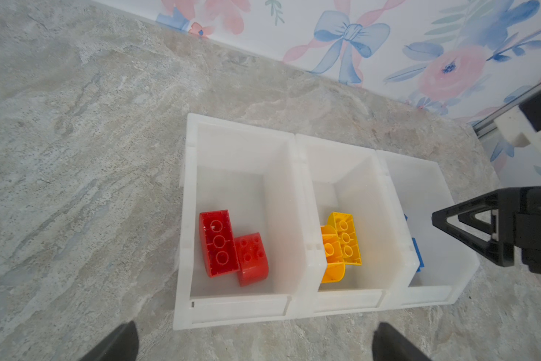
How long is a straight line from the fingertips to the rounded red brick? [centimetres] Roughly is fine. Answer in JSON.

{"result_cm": 17}

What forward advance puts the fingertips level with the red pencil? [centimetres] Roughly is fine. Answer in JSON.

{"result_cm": null}

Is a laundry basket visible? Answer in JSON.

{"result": false}

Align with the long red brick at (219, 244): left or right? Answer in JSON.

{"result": "left"}

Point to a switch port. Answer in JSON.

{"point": null}

